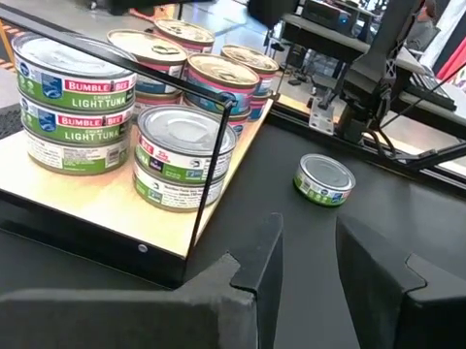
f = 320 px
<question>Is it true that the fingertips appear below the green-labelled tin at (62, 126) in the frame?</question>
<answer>Yes.</answer>
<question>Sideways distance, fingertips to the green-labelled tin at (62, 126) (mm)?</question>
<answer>Left by 179 millimeters.</answer>
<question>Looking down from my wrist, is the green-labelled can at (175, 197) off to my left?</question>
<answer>Yes.</answer>
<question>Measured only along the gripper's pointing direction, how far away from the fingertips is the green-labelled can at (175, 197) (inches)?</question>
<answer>5.9 inches.</answer>
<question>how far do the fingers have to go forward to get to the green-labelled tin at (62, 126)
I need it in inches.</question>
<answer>5.6 inches.</answer>
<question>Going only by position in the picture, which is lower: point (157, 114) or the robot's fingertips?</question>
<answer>The robot's fingertips.</answer>
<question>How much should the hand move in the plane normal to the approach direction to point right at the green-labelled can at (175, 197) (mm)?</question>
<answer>Left by 100 millimeters and down by 51 millimeters.</answer>
